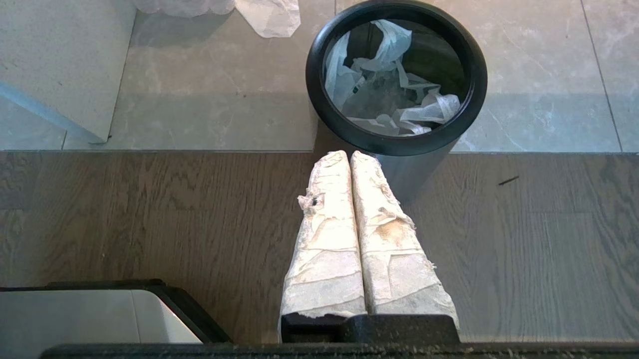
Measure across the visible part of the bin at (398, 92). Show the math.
Real size ≈ 21.6 cm
Edge pixels: (312, 43), (465, 131)
Size in the image = √((465 - 312)² + (131 - 43)²) = 177 px
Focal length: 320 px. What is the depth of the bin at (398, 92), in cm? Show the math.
Depth = focal length · real size / size in the image = 320 · 21.6 / 177 = 39.1 cm
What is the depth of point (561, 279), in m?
0.645
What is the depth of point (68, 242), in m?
0.692
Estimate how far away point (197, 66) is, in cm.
80.2
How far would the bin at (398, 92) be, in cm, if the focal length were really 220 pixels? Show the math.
Depth = focal length · real size / size in the image = 220 · 21.6 / 177 = 26.8 cm
